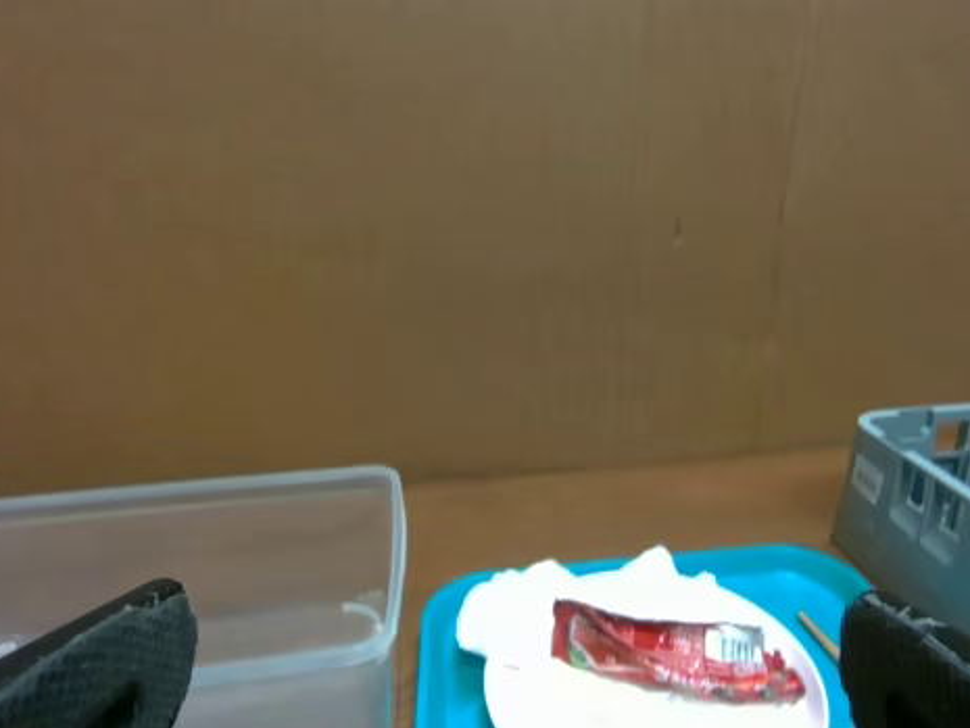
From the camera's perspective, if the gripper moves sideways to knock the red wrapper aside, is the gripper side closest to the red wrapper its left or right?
right
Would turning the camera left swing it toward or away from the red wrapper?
away from
